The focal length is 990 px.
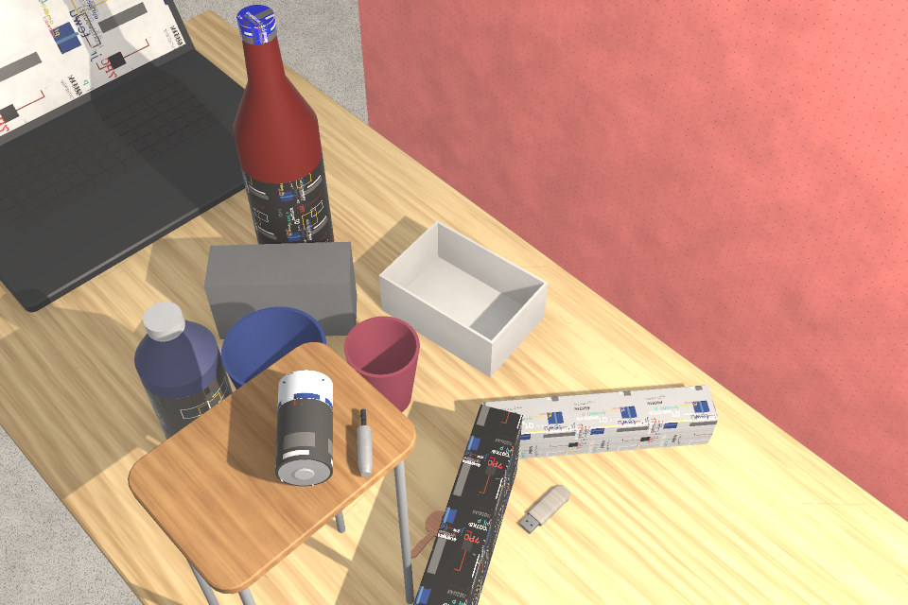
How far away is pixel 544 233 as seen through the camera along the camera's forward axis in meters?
1.489

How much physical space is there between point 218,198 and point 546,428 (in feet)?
1.504

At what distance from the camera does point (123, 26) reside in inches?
46.19

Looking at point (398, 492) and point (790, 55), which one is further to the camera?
point (790, 55)

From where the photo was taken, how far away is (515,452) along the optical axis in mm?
812

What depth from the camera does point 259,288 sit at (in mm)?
909

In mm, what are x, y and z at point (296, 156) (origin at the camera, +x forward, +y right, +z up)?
(872, -139, 129)

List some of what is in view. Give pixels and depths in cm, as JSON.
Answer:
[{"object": "bottle", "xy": [278, 143], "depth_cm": 85.7}, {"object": "bin", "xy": [464, 296], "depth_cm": 99.7}]

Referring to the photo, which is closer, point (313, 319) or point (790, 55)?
point (313, 319)

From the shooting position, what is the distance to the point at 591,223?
1386mm

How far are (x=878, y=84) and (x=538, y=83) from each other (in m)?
0.477

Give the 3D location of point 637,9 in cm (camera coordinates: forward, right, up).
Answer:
(109.9, 20.5, 32.5)

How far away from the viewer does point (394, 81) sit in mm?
1562

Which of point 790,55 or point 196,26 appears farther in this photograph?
point 196,26

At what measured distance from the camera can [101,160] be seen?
1.107 m

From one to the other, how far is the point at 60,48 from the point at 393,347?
1.860 ft

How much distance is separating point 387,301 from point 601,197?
0.473m

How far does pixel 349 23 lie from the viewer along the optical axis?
2.534 m
